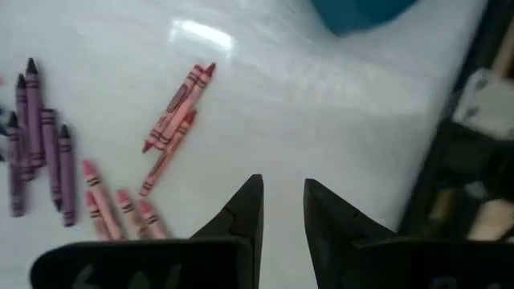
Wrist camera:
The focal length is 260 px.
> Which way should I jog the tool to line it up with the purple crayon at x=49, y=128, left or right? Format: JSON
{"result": "left"}
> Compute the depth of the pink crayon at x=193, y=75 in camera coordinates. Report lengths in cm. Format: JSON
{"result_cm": 23.1}
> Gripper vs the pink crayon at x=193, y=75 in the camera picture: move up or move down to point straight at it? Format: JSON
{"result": "up"}
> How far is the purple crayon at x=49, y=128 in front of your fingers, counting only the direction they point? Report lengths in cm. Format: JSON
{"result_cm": 11.6}
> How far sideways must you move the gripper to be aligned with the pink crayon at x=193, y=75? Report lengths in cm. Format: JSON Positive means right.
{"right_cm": -6.8}
